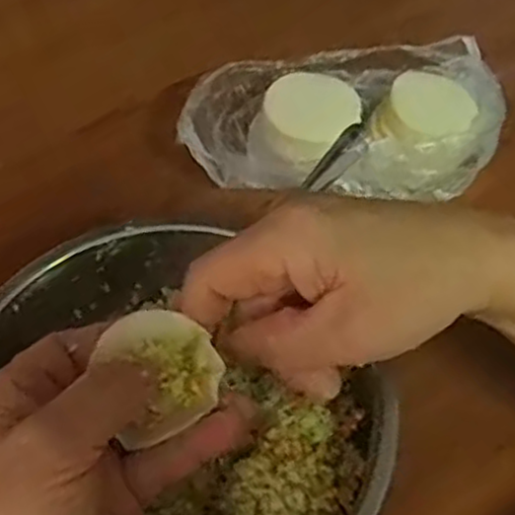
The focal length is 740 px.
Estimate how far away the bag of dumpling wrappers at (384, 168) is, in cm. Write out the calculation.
Edges: (178, 142), (506, 104)
Real size ≈ 21.5 cm
Apparent size = √((506 - 178)² + (142 - 104)²) = 330 px
Distance from the camera = focal length · real size / apparent size = 740 · 21.5 / 330 = 48.2 cm
